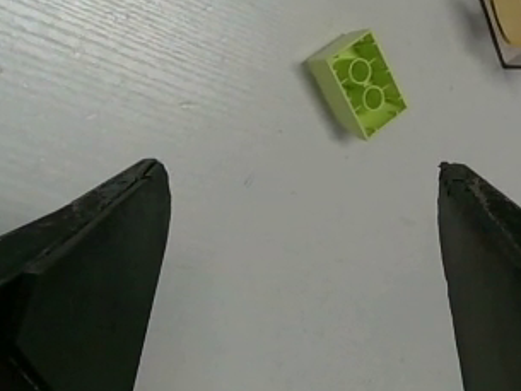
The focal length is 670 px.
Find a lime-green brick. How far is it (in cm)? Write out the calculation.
Pixel: (351, 70)
Edges: (335, 41), (381, 127)
Span in pixels = √((381 - 335)² + (127 - 41)²) = 98 px
Physical span ≈ 5.2 cm
Distance from the camera = focal length × physical span / span in pixels = 670 × 5.2 / 98 = 35.6 cm
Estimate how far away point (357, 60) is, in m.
0.339
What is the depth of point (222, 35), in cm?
32.3
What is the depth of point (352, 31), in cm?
34.8
